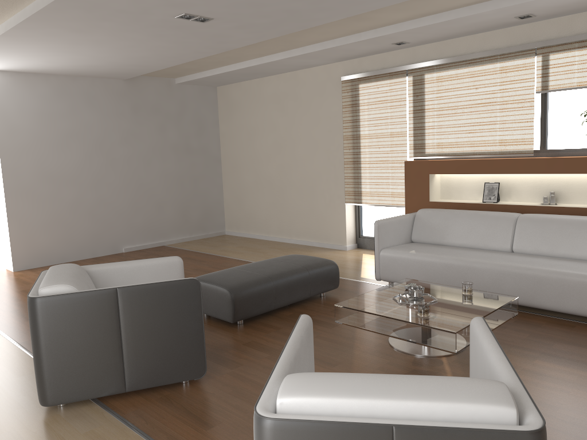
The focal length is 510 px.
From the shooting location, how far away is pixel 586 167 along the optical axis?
4678 mm

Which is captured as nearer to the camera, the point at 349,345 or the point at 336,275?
the point at 349,345

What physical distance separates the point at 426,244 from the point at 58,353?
11.9 ft

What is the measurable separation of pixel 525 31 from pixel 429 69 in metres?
1.06

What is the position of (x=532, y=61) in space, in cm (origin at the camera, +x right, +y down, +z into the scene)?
(234, -155, 497)

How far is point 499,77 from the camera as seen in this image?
17.1 ft

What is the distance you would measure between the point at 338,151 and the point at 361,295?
137 inches

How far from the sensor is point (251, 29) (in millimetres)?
4741

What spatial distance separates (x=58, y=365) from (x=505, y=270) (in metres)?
3.30

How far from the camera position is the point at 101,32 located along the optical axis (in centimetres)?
461

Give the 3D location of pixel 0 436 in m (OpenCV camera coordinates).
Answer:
(-1.47, 1.09, 2.56)

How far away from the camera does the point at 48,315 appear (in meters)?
2.68

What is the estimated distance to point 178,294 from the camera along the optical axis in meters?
2.91

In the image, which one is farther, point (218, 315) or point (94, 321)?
point (218, 315)

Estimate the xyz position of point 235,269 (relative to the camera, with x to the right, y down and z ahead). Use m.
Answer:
(-0.51, 0.44, 4.51)

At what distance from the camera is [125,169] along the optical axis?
748 cm

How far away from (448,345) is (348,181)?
13.3ft

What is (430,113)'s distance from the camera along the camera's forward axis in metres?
5.81

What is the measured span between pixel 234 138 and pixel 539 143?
4.72 metres

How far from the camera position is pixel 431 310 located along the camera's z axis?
10.8 feet

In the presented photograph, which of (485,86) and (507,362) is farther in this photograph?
(485,86)

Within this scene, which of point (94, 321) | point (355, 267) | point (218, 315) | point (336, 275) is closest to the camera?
point (94, 321)

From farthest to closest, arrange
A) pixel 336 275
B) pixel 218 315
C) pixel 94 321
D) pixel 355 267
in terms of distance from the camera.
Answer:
1. pixel 355 267
2. pixel 336 275
3. pixel 218 315
4. pixel 94 321
